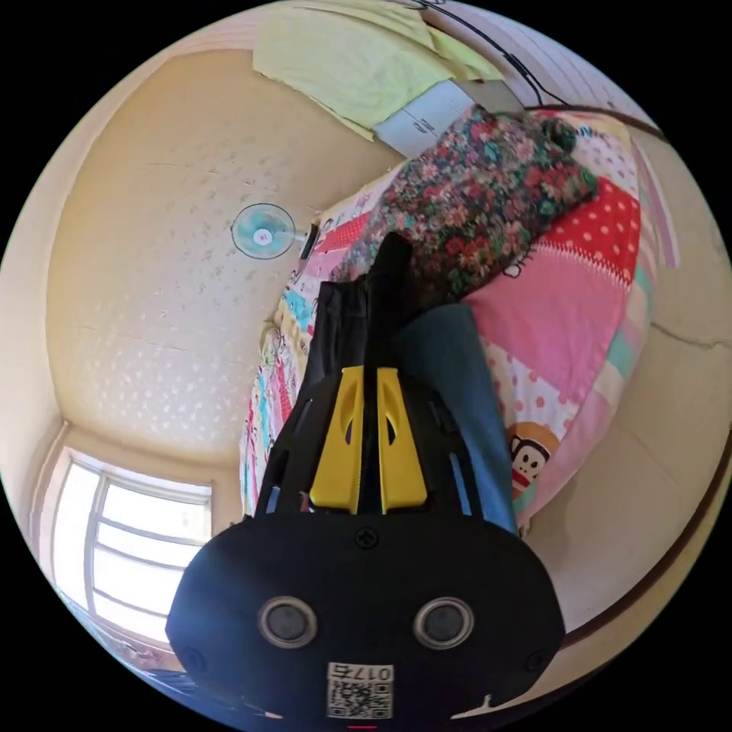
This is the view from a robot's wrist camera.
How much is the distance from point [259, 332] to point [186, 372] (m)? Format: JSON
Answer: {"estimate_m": 0.692}
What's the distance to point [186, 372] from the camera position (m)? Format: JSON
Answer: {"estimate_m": 1.330}
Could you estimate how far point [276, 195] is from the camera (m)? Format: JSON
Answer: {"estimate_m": 1.010}
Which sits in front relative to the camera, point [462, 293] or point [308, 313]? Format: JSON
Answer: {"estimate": "point [462, 293]"}
